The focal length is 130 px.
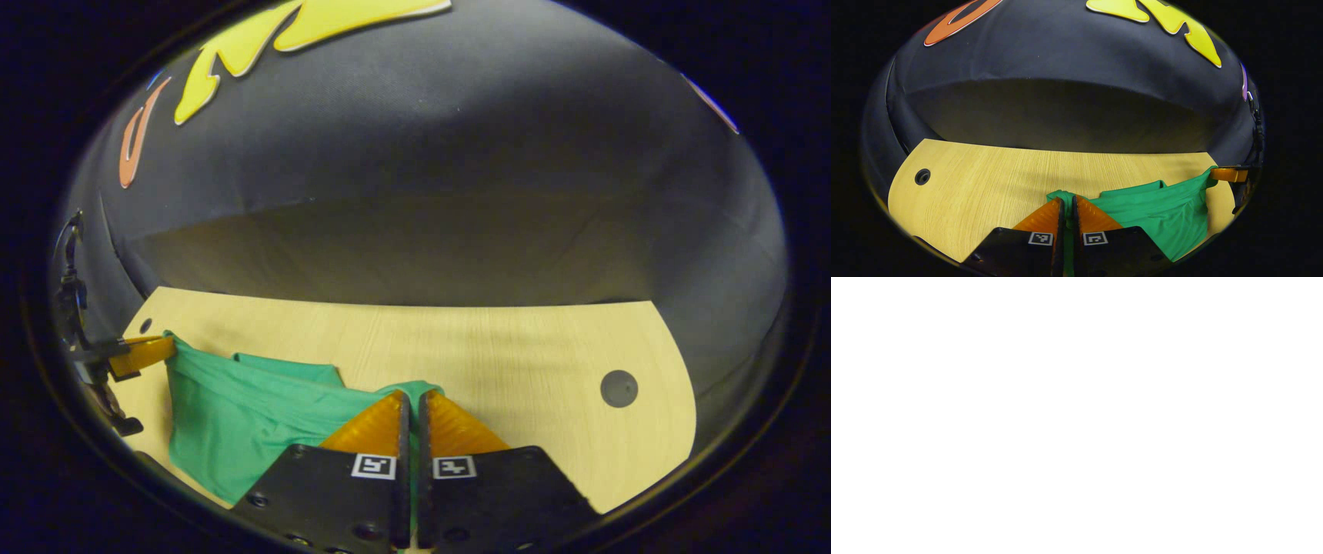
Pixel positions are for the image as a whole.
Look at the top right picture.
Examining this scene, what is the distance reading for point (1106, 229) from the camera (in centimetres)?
6.2

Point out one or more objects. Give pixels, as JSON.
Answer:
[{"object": "wooden desk", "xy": [984, 180]}, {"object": "green shirt", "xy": [1161, 215]}]
